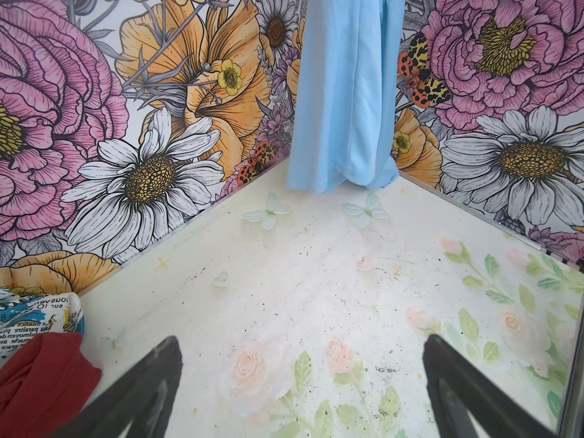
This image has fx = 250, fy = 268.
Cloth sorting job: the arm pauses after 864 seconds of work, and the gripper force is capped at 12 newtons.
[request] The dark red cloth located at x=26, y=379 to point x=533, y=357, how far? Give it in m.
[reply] Roughly 0.720 m in a straight line.
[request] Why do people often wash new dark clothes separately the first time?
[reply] The dye can run and stain lighter clothes.
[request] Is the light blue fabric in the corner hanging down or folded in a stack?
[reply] It is hanging down with loose vertical folds.
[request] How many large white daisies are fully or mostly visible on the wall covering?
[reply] Two daisies
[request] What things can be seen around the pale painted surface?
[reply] Blue fabric, red fabric, a printed plastic package, floral wall covering and dark gripper fingers
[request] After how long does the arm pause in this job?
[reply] The arm pauses after 864 seconds of work.
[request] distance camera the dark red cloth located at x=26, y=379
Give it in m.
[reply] About 0.319 m.
